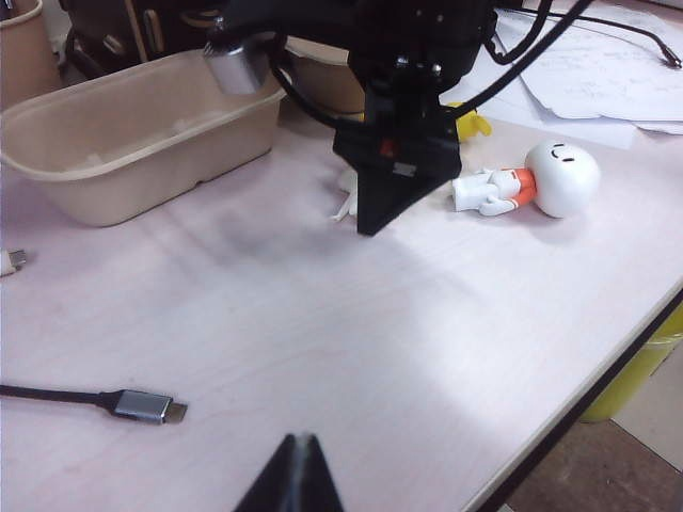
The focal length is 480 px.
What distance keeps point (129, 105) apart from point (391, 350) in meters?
0.263

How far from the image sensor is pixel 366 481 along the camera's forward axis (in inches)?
7.39

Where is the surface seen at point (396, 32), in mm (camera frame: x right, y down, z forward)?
(20, -99, 214)

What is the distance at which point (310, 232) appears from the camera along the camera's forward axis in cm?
29.4

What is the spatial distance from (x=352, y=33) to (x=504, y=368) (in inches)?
6.58

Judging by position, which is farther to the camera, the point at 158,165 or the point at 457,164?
the point at 158,165

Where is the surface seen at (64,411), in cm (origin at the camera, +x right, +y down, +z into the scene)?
(-12.2, 6.6, 20.8)

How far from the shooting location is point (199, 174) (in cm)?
31.6

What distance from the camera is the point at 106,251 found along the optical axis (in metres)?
0.280

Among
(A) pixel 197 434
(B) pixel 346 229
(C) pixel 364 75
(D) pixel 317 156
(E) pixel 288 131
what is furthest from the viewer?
(E) pixel 288 131

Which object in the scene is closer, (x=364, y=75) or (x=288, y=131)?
(x=364, y=75)

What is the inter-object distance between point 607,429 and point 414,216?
0.918 m

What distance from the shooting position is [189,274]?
268 millimetres

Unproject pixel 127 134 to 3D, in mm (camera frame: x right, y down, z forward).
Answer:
(-163, -89, 356)

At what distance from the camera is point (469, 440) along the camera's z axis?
0.656 ft

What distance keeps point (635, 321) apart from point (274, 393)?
181 millimetres

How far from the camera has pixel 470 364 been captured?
0.226m

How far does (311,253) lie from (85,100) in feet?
0.635

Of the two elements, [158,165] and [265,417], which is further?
[158,165]

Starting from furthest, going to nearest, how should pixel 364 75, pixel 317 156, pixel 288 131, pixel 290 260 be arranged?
pixel 288 131 > pixel 317 156 > pixel 290 260 > pixel 364 75

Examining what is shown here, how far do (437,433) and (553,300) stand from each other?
0.102 m

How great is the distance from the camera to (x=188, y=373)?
222 mm

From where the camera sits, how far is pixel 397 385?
21.8 centimetres
